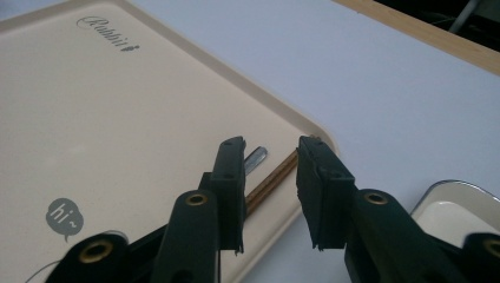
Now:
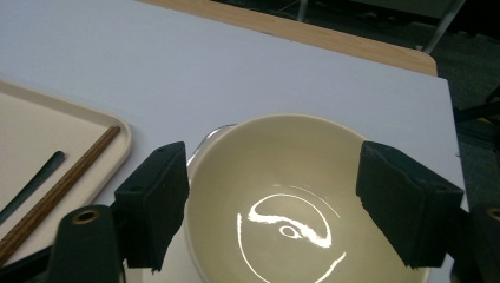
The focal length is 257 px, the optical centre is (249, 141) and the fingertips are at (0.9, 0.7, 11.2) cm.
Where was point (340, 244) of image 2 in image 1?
out of view
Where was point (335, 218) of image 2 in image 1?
out of view
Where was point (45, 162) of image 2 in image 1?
[249, 153]
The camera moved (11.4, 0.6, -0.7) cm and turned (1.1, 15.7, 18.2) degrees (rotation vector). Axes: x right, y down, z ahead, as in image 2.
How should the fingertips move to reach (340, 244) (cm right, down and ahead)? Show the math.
Match in image 1: out of view, so can't triangulate
Depth ≈ 16.8 cm
Right of the camera = (x - centre x) × depth / focal length = (340 - 249) × 16.8 / 257 = 5.9 cm
Down from the camera = (y - centre y) × depth / focal length = (244 - 141) × 16.8 / 257 = 6.7 cm
From the fingertips = (right, down, depth) - fingertips = (5.9, 6.7, 16.8) - (0.9, 0.7, 11.2) = (5.0, 6.0, 5.6) cm
Would the fingertips close on that exact spot? no
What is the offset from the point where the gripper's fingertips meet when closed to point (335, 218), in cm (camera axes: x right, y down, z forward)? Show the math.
Match in image 1: out of view, so can't triangulate
Depth ≈ 17.6 cm
Right of the camera = (x - centre x) × depth / focal length = (335 - 249) × 17.6 / 257 = 5.9 cm
Down from the camera = (y - centre y) × depth / focal length = (218 - 141) × 17.6 / 257 = 5.3 cm
From the fingertips = (right, down, depth) - fingertips = (5.9, 5.3, 17.6) - (0.9, 0.7, 11.2) = (5.0, 4.6, 6.4) cm
Would the fingertips close on that exact spot? no
